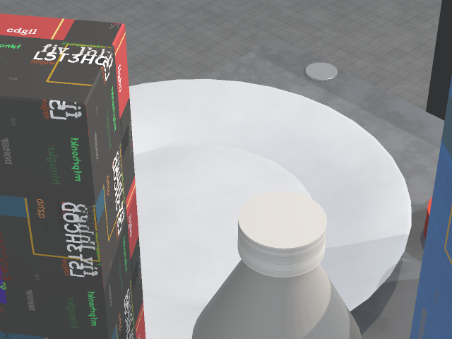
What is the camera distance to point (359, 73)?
2.333 meters

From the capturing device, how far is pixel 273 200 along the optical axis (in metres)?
0.352

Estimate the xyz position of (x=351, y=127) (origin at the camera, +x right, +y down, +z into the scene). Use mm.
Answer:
(85, -28, 689)

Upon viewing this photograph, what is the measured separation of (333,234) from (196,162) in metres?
0.114

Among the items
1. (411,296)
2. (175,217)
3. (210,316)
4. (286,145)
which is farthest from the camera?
(286,145)

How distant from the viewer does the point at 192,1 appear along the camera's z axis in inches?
102.61

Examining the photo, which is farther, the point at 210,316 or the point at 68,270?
the point at 68,270

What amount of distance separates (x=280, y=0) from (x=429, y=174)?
6.497 ft

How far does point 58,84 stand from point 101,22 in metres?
0.046

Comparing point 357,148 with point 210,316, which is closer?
point 210,316

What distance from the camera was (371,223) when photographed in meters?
0.619

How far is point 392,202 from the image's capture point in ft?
2.063

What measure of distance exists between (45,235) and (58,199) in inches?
0.80

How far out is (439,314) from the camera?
476mm

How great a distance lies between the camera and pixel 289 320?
349 mm

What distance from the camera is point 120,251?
1.421 feet

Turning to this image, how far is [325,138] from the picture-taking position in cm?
68.9

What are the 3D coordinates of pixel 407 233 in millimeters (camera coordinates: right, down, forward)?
(107, 38, 602)

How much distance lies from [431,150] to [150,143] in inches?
7.63

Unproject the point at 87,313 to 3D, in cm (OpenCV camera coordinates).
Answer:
(-5.7, 5.9, 41.9)

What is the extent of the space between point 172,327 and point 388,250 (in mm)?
135

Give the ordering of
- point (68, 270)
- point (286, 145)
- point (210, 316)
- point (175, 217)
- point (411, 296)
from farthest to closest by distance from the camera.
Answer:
point (286, 145), point (175, 217), point (411, 296), point (68, 270), point (210, 316)
